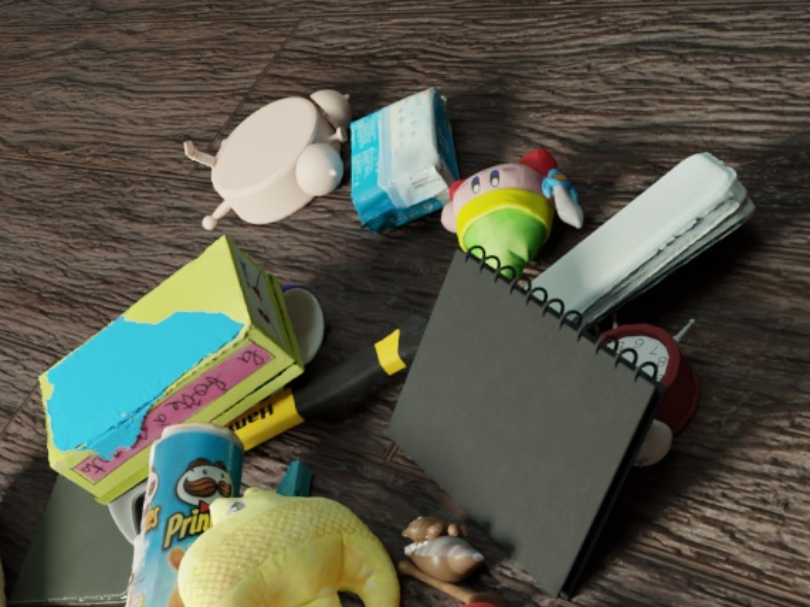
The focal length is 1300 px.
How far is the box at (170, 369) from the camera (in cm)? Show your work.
Opposite edges: (49, 465), (280, 286)
Actual size ≈ 24.5 cm
Size in the image = sqrt((280 - 49)^2 + (465 - 286)^2) = 292 px
Distance = focal length * actual size / size in the image = 1300 * 24.5 / 292 = 109.1 cm
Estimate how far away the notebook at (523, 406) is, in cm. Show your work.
Opposite edges: (455, 255), (568, 596)
Actual size ≈ 25.5 cm
Size in the image = sqrt((568 - 455)^2 + (596 - 255)^2) = 359 px
Distance = focal length * actual size / size in the image = 1300 * 25.5 / 359 = 92.3 cm
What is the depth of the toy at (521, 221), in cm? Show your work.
Opposite edges: (461, 250), (562, 173)
Actual size ≈ 10.3 cm
Size in the image = sqrt((562 - 461)^2 + (250 - 173)^2) = 127 px
Distance = focal length * actual size / size in the image = 1300 * 10.3 / 127 = 105.4 cm
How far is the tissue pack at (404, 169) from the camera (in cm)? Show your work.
Opposite edges: (404, 98), (404, 224)
Actual size ≈ 11.6 cm
Size in the image = 224 - 98 = 126 px
Distance = focal length * actual size / size in the image = 1300 * 11.6 / 126 = 119.7 cm
